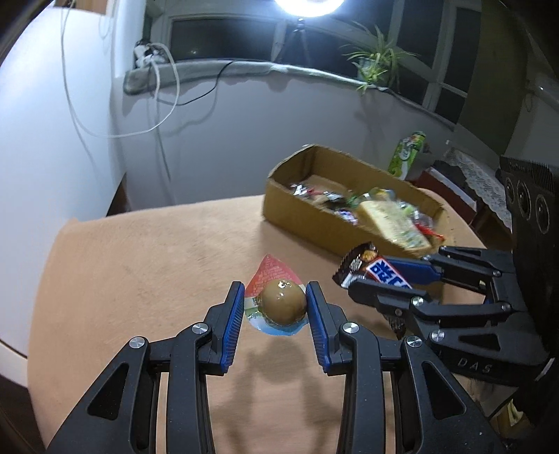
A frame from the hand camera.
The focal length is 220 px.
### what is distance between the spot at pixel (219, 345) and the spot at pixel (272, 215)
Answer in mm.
about 209 mm

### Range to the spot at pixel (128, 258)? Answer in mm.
about 207 mm

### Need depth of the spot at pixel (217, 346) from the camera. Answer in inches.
about 2.8 in

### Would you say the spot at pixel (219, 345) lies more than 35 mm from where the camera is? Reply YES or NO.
YES

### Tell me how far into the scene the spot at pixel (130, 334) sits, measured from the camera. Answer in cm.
about 15.0 cm

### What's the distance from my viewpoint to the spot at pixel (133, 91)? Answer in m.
about 0.392 m

